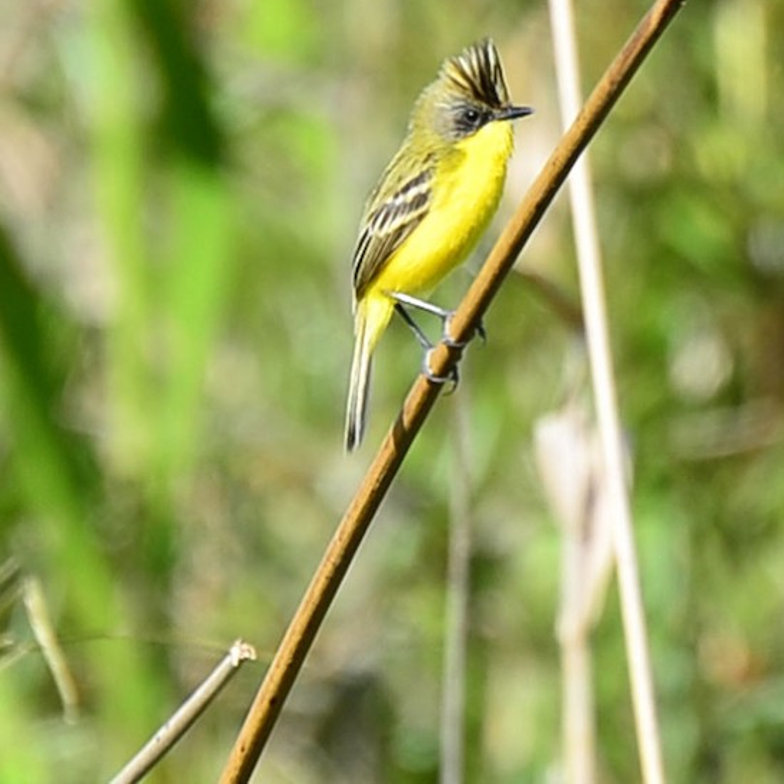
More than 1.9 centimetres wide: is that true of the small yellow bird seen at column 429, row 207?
yes
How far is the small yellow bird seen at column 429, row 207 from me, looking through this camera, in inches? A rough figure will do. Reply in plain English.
The depth of the small yellow bird seen at column 429, row 207 is 36 inches.
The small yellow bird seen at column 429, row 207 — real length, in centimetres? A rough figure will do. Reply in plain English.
A ruler laid along the small yellow bird seen at column 429, row 207 would read about 11 centimetres.
